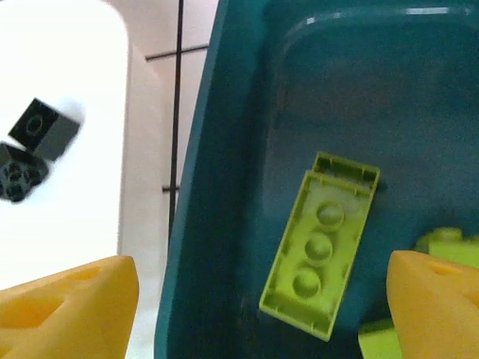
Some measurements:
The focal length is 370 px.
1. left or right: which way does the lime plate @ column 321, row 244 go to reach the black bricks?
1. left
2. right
1
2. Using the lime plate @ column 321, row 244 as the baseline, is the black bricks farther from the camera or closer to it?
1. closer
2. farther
2
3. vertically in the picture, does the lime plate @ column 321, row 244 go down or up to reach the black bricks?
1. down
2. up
2
